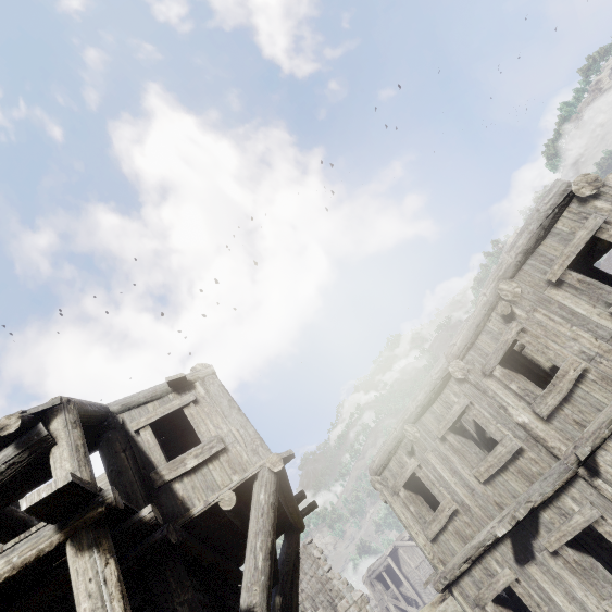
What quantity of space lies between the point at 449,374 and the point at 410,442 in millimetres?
2252

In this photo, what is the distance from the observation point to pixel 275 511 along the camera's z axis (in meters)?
6.08

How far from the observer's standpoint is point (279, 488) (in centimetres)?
703

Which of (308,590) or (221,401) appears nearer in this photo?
(221,401)

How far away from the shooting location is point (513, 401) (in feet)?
24.3

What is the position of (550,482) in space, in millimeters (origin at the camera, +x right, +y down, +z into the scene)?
(4714, 3392, 6856)

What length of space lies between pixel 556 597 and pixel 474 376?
4.32 m

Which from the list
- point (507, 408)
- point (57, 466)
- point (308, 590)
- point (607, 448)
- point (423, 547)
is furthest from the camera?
point (308, 590)

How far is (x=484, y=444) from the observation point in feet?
32.5

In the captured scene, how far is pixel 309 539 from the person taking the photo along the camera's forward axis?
22.4 meters

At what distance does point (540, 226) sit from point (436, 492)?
6.66 m

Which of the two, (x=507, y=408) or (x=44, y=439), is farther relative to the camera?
(x=507, y=408)

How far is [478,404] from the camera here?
7.98 metres

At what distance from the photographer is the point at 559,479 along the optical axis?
674cm

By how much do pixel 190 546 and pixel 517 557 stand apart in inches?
262

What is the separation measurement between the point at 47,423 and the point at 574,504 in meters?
9.11

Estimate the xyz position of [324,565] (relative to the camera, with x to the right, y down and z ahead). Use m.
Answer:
(1.10, 15.59, 21.38)

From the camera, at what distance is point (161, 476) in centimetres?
648

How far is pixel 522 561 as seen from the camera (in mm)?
7424

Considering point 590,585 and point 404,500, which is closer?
point 590,585

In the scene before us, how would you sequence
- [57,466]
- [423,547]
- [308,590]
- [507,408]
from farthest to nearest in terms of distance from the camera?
[308,590], [423,547], [507,408], [57,466]

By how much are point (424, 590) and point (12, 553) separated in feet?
165

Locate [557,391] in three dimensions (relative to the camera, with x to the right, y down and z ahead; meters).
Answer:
(4.80, 1.64, 6.75)
